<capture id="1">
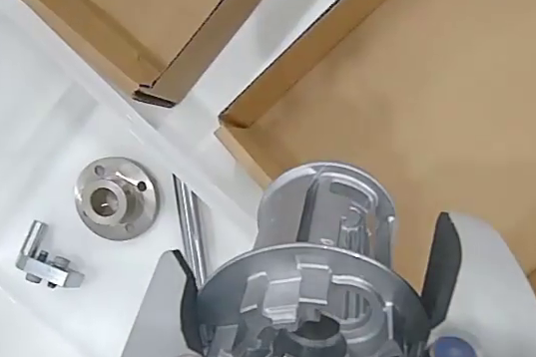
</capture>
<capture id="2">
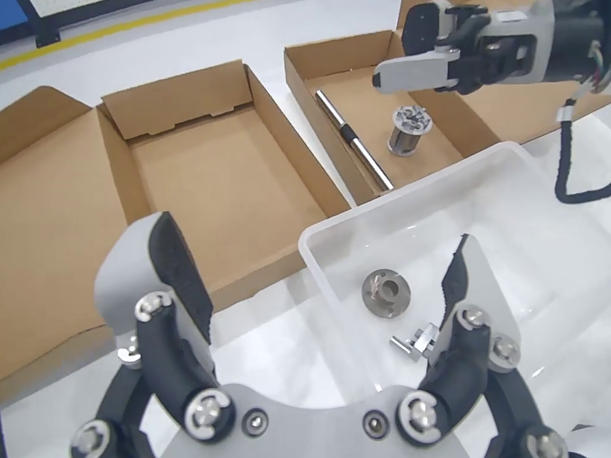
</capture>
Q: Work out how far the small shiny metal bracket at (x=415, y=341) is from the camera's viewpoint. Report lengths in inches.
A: Around 12.0 in.
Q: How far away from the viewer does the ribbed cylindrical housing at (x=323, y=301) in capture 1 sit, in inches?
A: About 4.1 in.
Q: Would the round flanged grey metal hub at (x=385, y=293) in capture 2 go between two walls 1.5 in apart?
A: no
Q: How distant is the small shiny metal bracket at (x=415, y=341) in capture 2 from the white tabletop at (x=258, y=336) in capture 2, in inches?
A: About 6.6 in, straight-line.
